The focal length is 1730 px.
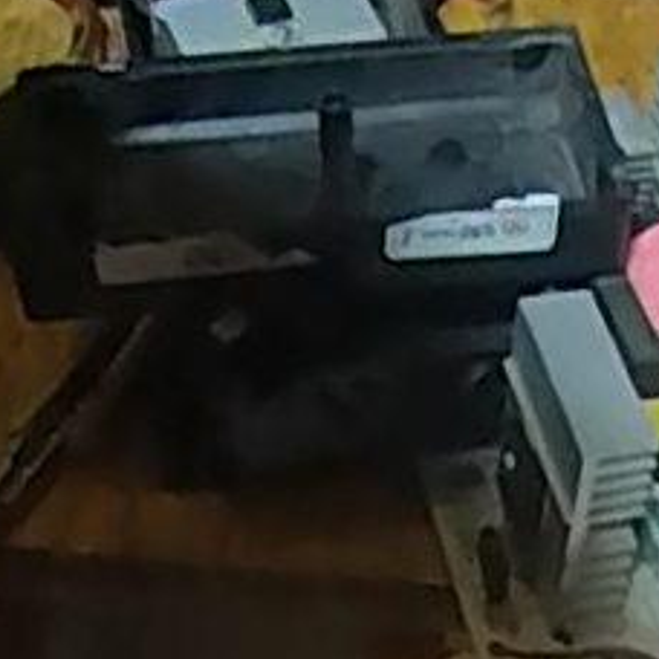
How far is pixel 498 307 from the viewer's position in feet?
1.177

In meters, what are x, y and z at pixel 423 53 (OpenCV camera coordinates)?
(0.022, -0.063, 0.395)

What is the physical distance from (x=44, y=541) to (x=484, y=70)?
0.473ft

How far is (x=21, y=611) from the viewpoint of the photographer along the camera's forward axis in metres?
0.989

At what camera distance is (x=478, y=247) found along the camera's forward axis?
35.3cm

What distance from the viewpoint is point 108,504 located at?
1.239ft

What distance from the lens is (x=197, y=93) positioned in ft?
1.276

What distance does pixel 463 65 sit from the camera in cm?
39.4

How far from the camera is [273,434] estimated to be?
35.8 cm

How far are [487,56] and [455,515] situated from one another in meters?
0.105

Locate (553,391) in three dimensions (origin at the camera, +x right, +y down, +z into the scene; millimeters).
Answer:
(43, 12, 330)

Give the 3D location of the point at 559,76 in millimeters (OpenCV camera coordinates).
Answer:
(53, -58, 396)

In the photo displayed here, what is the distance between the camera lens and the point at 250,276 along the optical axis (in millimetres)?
351

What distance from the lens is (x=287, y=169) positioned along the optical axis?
388 millimetres
